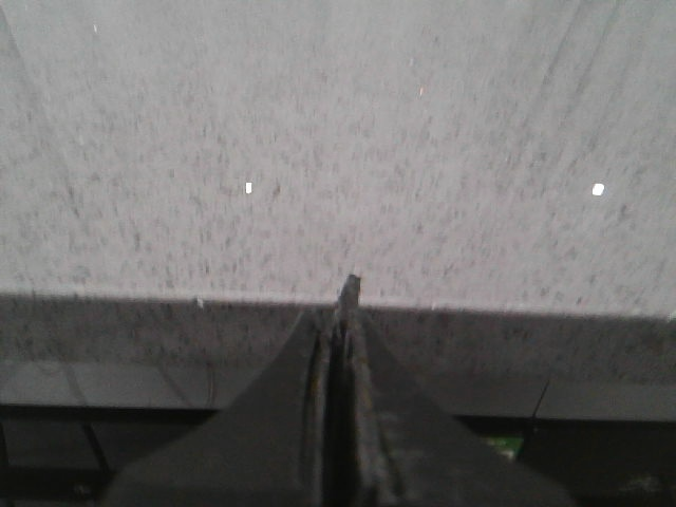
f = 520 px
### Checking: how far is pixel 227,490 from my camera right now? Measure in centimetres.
Looks like 5.3 cm.

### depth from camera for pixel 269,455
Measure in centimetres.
It's about 6.2 cm away.

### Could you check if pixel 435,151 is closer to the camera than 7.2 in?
No.

